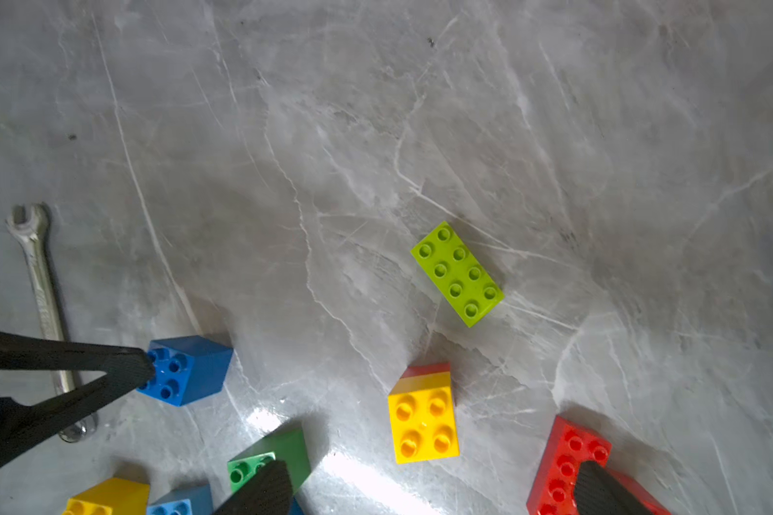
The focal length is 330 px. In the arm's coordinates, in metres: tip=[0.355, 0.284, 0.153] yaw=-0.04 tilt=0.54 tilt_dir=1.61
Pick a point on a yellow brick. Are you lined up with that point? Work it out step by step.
Yellow brick: pixel (421, 397)
Spot straight below the gripper: (438, 415)
Offset right in the picture: about -0.009 m
Offset up in the picture: about 0.007 m
Picture right, in the arm's axes = (cos(yaw), sin(yaw)) = (cos(-0.04), sin(-0.04)) = (0.999, -0.040)
Picture up, in the arm's axes = (-sin(yaw), cos(yaw)) = (0.040, 0.999)
Move = offset right * picture right + offset up * picture up = -0.009 * (0.999, -0.040) + 0.007 * (0.040, 0.999) = (-0.009, 0.007) m
Goal = tip + move = (0.355, 0.284) + (-0.009, 0.007) = (0.346, 0.291) m
Distance to move = sqrt((-0.009)^2 + 0.007^2) = 0.011 m
Lined up (within 0.02 m)? 0.011 < 0.02, so yes
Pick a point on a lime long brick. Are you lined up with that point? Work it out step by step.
Lime long brick: pixel (444, 257)
Spot straight below the gripper: (438, 415)
Offset right in the picture: about 0.001 m
Offset up in the picture: about 0.081 m
Picture right, in the arm's axes = (cos(yaw), sin(yaw)) = (cos(-0.04), sin(-0.04)) = (0.999, -0.040)
Picture up, in the arm's axes = (-sin(yaw), cos(yaw)) = (0.040, 0.999)
Move = offset right * picture right + offset up * picture up = 0.001 * (0.999, -0.040) + 0.081 * (0.040, 0.999) = (0.004, 0.081) m
Goal = tip + move = (0.355, 0.284) + (0.004, 0.081) = (0.359, 0.365) m
Distance to move = sqrt(0.004^2 + 0.081^2) = 0.081 m
Lined up (within 0.02 m)? 0.081 >= 0.02, so no
